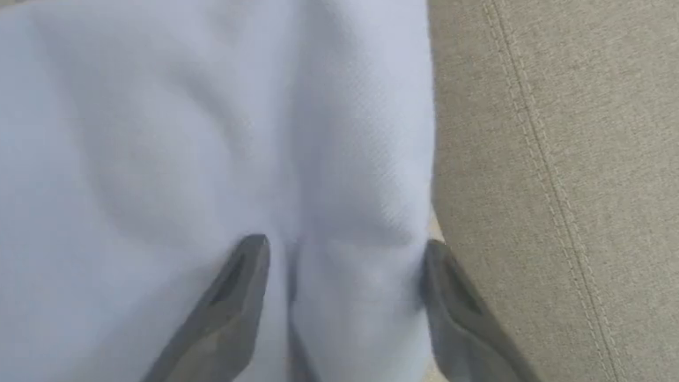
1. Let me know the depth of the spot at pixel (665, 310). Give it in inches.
About 12.7 inches from the camera.
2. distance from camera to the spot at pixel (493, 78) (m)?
About 0.275 metres from the camera.
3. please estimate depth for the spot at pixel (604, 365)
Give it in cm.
It's 33.1 centimetres away.
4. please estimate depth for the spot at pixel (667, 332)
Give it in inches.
It's 12.8 inches away.
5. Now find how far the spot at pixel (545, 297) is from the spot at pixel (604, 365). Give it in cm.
About 8.3 centimetres, straight-line.
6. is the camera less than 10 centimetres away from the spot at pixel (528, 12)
Nope.
